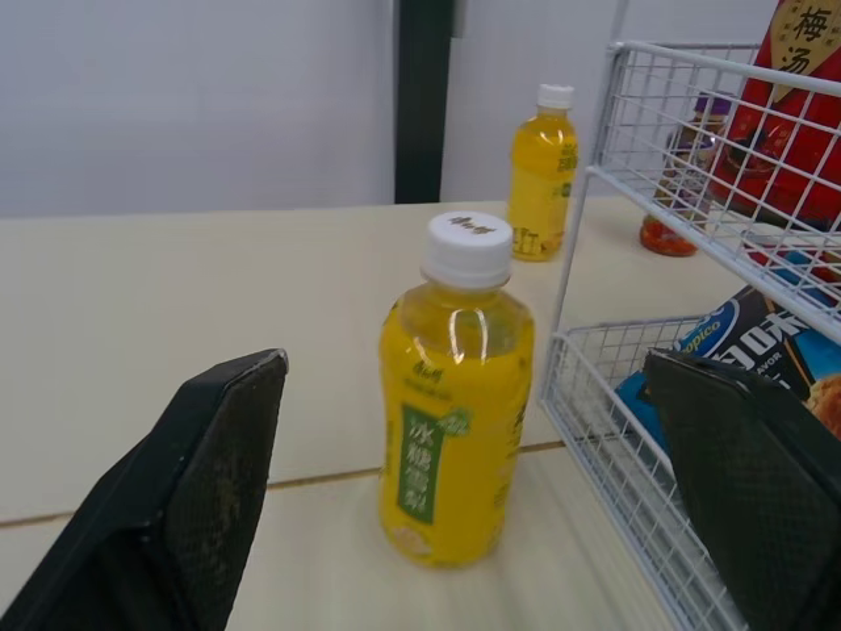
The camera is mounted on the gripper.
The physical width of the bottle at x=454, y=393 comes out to 5.4 centimeters.
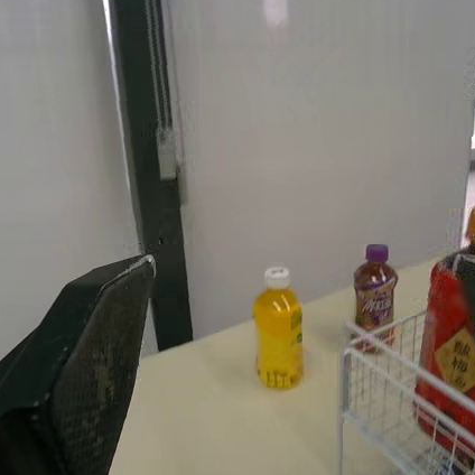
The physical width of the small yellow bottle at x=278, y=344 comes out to 5.4 centimeters.
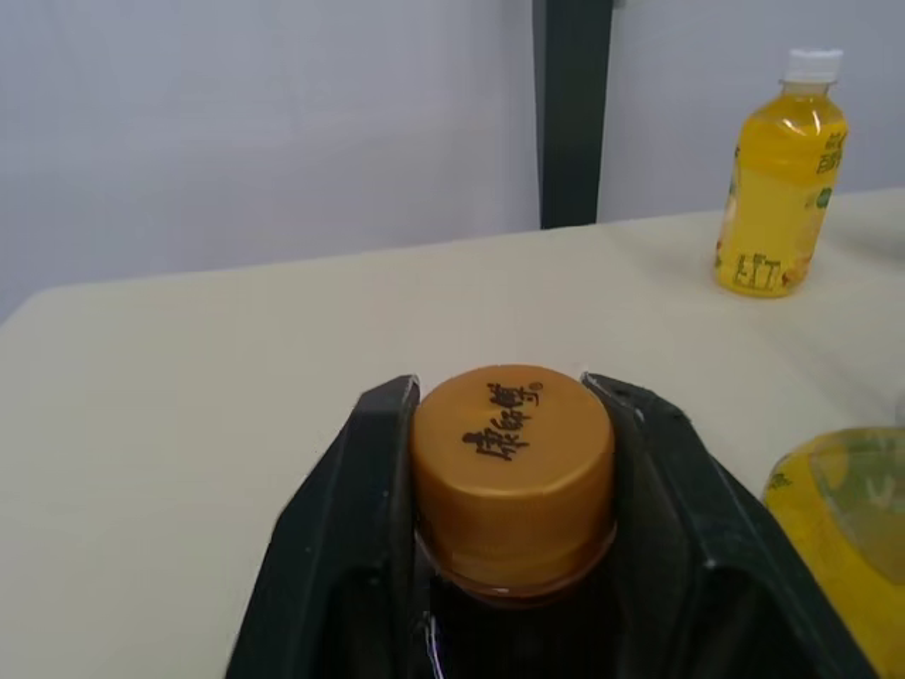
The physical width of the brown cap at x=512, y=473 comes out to 2.7 centimeters.
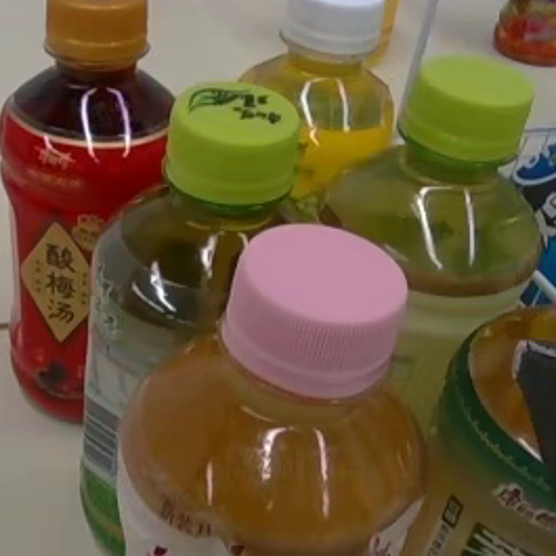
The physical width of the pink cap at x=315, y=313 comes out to 2.9 centimeters.
